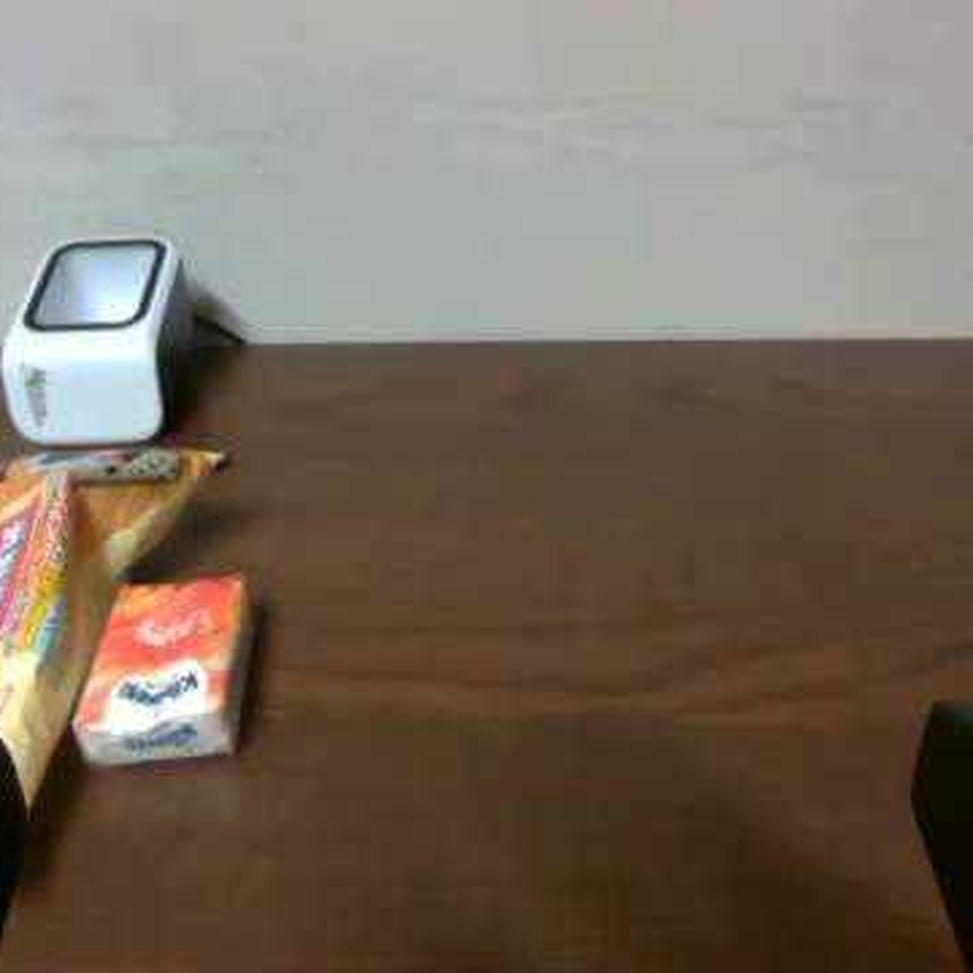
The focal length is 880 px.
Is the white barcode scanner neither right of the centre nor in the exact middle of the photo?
yes

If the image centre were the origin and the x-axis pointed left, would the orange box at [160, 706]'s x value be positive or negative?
positive

